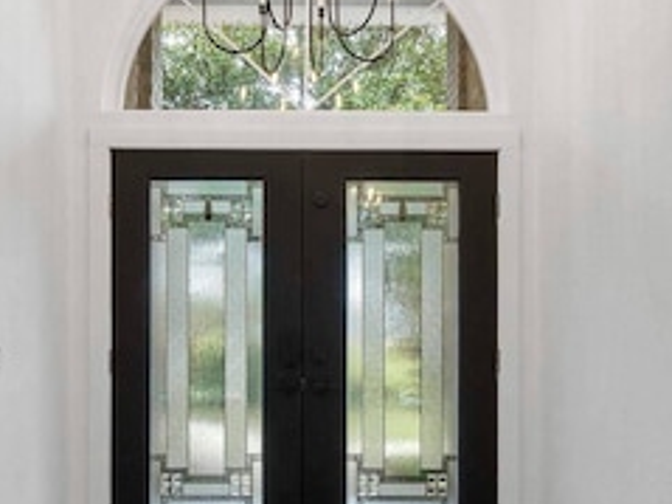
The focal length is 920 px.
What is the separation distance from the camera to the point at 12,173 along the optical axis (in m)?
3.45

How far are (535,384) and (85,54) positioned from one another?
2591 mm

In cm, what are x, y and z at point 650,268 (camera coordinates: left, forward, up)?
(-102, 303, -6)

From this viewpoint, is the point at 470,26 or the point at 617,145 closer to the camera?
the point at 617,145

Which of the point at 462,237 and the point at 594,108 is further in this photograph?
the point at 462,237

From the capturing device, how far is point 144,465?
4241 millimetres

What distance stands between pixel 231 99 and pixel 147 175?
0.56 metres

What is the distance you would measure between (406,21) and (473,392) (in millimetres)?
1831

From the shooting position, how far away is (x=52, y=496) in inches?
153

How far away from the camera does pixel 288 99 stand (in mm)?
4457

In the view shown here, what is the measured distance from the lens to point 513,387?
432 cm

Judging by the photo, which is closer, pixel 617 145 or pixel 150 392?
pixel 617 145

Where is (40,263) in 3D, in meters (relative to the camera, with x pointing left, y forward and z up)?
(1.24, 3.82, -0.05)

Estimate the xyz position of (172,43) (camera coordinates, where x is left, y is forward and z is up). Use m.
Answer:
(0.80, 4.53, 1.00)

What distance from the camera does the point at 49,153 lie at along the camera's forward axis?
3934 mm

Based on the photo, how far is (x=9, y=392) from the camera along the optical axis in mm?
3346

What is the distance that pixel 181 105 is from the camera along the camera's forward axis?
452 cm

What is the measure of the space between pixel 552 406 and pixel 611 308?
0.85 m

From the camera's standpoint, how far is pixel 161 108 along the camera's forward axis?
448 centimetres

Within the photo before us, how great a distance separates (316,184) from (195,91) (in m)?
0.76

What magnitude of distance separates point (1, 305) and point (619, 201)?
225cm
